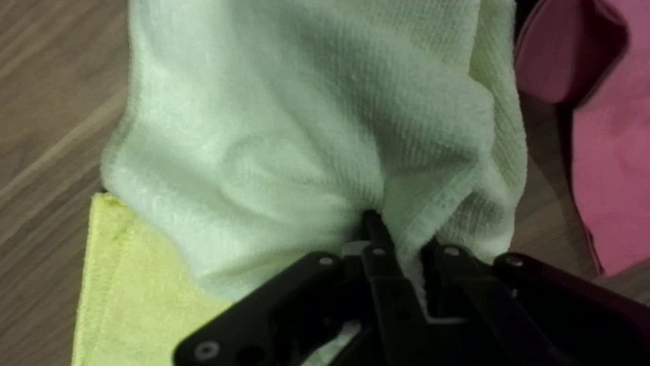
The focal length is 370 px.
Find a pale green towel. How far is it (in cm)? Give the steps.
Pixel: (273, 138)
Edges: (105, 149), (526, 149)
Size in pixels = 526 - 105 = 421 px
True size ≈ 18.3 cm
Distance from the camera = focal length × true size / size in pixels = 370 × 18.3 / 421 = 16.1 cm
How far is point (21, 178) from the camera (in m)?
0.183
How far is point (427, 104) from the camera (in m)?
0.134
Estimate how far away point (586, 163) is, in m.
0.171
